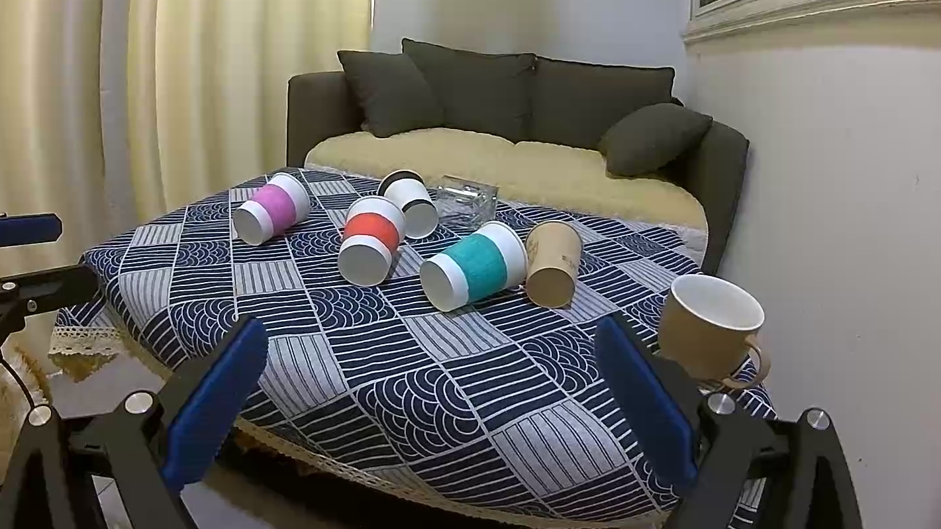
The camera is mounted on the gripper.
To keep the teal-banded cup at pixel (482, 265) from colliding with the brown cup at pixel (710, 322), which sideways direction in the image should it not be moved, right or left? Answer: right
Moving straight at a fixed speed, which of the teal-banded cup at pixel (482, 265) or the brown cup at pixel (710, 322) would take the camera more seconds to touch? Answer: the teal-banded cup
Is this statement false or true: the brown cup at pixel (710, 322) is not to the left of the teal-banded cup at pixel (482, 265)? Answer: true
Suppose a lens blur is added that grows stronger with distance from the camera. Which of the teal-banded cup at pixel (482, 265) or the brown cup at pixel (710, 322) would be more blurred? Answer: the teal-banded cup
